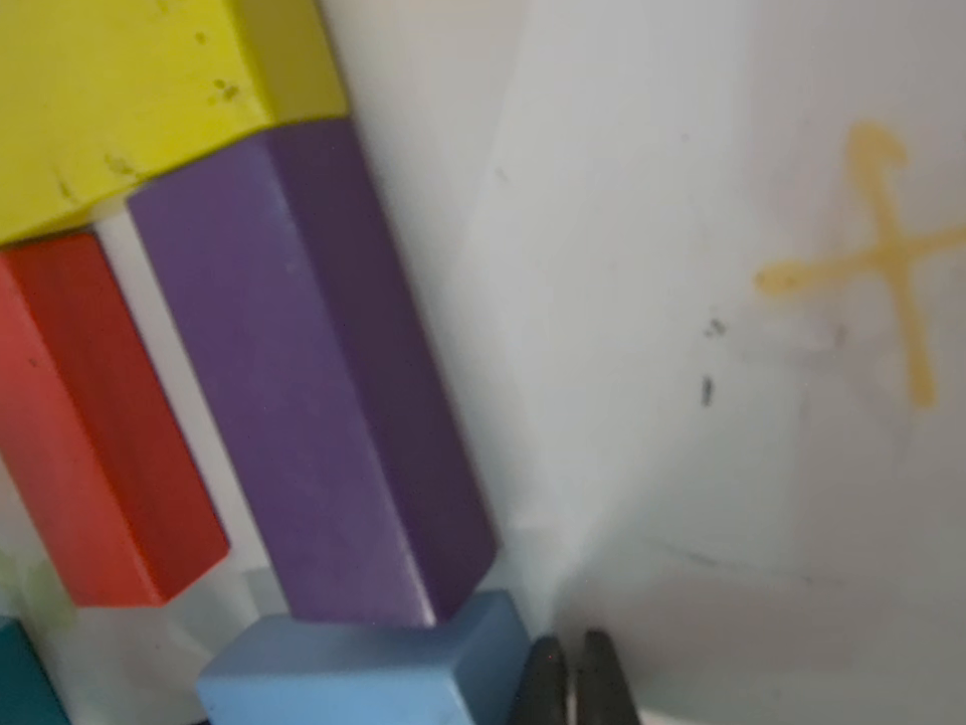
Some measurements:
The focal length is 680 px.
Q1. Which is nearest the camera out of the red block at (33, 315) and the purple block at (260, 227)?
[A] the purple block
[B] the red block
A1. [A]

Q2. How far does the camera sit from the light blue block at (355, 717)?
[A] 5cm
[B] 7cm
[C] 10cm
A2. [C]

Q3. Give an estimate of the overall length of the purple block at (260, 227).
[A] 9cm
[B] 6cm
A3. [B]

